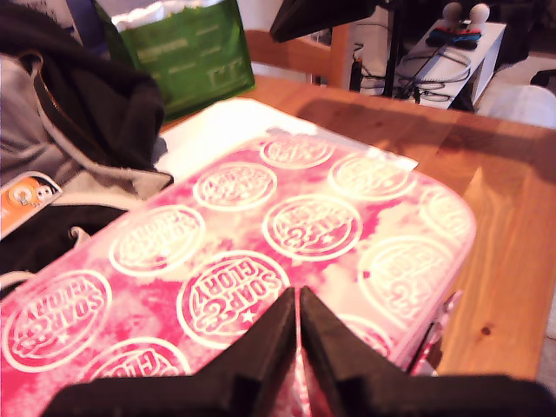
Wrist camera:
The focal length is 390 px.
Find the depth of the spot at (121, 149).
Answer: 415 mm
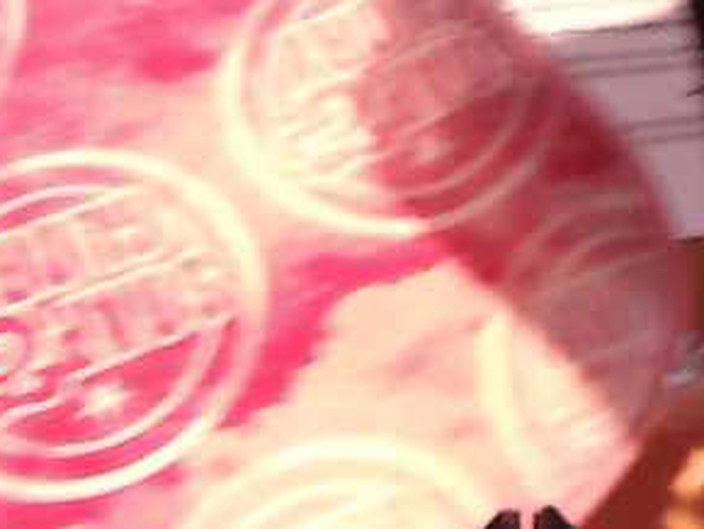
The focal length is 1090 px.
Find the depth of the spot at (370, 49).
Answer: 190 mm
